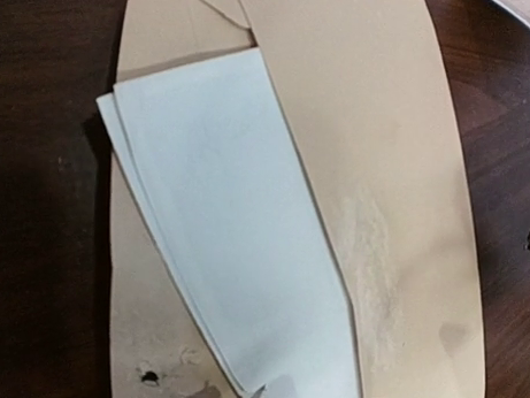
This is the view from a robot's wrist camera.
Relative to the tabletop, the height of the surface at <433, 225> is 0 mm.
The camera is 104 mm above the tabletop.
